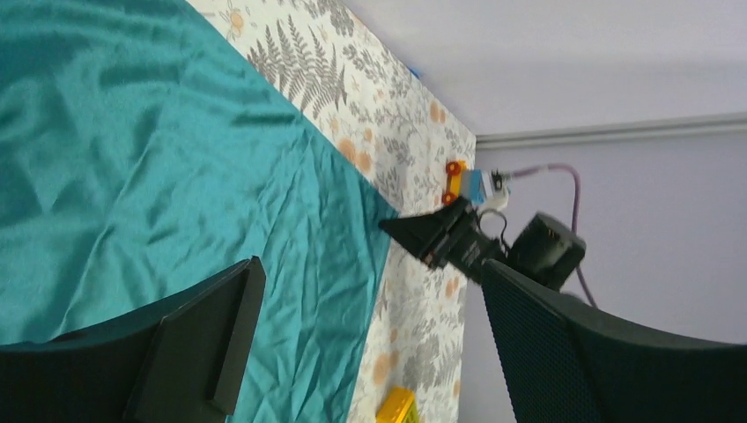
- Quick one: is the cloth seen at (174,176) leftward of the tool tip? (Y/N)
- Y
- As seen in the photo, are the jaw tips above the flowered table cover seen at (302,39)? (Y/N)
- N.
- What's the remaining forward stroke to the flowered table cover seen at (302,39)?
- Roughly 31.9 cm ahead of the tips.
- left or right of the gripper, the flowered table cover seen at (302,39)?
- My answer: left.
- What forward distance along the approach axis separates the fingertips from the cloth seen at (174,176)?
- Approx. 12.5 cm.
